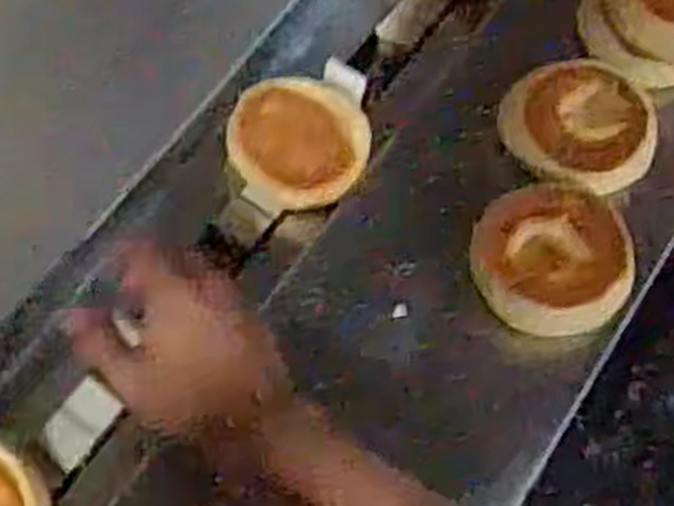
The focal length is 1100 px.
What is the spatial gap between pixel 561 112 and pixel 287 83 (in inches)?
6.36

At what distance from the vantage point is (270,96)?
65.9cm

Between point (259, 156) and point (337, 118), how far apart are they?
0.053 m

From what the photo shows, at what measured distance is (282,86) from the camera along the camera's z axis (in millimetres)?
658

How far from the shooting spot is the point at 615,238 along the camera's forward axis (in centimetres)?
60.2

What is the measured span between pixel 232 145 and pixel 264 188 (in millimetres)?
34

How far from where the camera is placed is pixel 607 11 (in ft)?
2.246

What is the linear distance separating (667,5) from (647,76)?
4.3 centimetres

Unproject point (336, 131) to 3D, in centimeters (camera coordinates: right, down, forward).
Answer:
(-0.1, -7.2, 64.7)

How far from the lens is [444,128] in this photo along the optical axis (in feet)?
2.228

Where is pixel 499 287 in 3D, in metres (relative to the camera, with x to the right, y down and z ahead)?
(0.085, 0.018, 0.594)

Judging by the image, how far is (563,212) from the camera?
592mm

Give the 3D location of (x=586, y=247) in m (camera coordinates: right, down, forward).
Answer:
(0.130, -0.003, 0.592)

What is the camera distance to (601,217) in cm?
60.0

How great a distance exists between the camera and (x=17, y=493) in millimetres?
536

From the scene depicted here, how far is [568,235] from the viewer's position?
589mm
